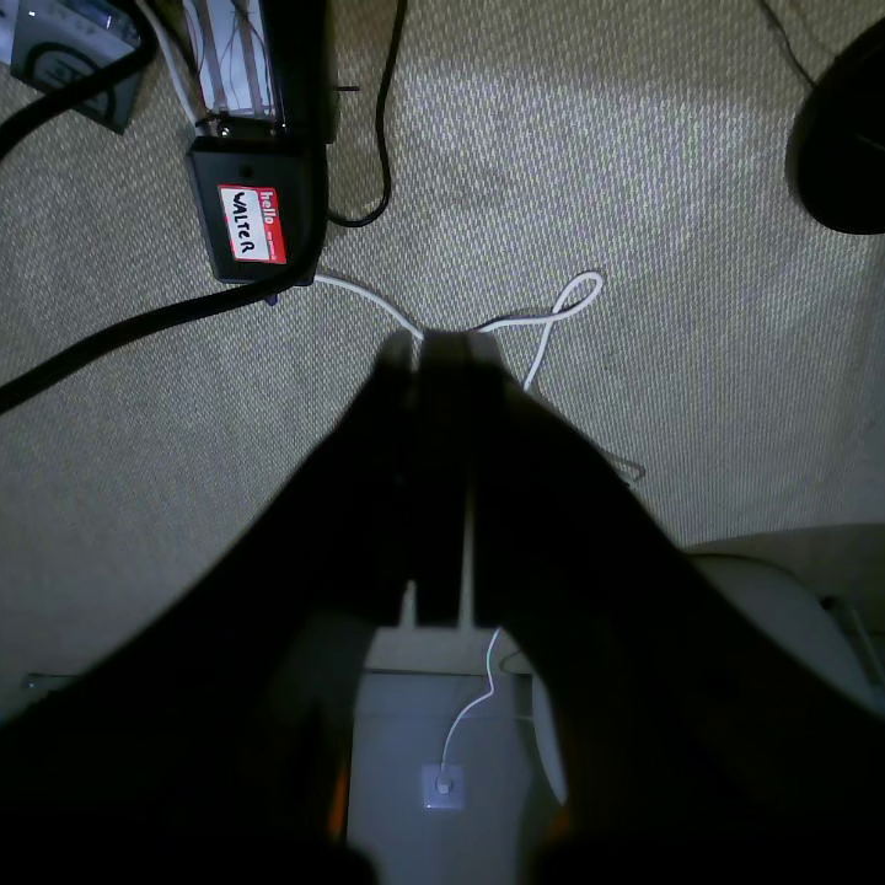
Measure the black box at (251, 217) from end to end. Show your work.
True size ≈ 13.5 cm
Edges: (248, 141), (255, 279)
Size in the image = √((255 - 248)² + (279 - 141)²) = 138 px
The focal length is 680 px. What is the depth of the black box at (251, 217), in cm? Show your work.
Distance = focal length × true size / size in the image = 680 × 13.5 / 138 = 66.5 cm
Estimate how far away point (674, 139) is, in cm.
70.2
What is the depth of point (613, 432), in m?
1.027
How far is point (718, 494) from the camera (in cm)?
115.0
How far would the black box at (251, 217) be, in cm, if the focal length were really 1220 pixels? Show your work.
Distance = focal length × true size / size in the image = 1220 × 13.5 / 138 = 119.3 cm
